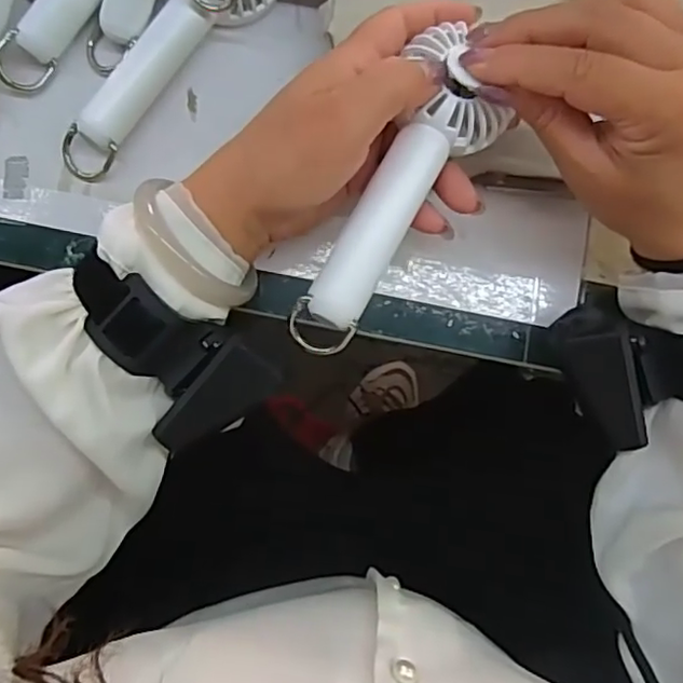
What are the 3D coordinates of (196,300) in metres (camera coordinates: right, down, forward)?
(-0.065, -0.020, 0.273)

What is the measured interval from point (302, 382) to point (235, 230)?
0.694 metres

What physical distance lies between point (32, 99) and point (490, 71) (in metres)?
0.242

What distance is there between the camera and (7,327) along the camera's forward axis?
0.824 feet

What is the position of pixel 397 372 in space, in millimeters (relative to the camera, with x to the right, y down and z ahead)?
(74, 37, 920)

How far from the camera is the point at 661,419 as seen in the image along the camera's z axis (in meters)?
0.326

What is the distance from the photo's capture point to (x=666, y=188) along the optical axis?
0.252m

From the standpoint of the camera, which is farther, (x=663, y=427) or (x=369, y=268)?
(x=663, y=427)

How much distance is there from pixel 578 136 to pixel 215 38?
20.1 cm

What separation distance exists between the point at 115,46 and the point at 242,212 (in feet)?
0.504

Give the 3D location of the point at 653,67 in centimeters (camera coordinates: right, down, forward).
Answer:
(11.4, -10.3, 23.3)

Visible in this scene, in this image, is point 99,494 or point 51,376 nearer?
point 51,376

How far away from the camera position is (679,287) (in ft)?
0.929

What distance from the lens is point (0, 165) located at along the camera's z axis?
32.1cm

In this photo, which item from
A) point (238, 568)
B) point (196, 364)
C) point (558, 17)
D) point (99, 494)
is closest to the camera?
point (558, 17)

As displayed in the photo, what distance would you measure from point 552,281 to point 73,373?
9.62 inches

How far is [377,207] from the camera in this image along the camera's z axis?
0.894 ft

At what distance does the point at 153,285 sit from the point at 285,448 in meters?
0.279

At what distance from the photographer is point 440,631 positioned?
287 mm

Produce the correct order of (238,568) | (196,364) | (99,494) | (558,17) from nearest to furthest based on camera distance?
(558,17), (196,364), (99,494), (238,568)

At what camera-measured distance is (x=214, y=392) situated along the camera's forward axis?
28.5 cm

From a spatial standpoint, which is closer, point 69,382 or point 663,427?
point 69,382

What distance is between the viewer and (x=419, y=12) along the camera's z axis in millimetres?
279
